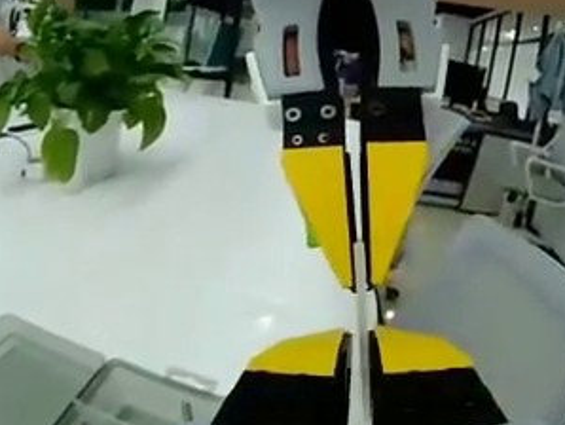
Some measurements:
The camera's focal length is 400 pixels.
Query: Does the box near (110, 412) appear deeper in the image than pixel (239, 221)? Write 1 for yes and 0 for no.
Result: 0
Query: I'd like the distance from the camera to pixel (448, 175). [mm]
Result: 3008 millimeters
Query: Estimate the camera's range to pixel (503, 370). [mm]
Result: 225 millimeters
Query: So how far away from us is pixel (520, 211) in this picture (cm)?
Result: 251.2 centimeters
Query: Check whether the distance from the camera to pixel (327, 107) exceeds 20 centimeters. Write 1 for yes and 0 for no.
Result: 0
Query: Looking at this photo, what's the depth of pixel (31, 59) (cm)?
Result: 56.2 centimeters
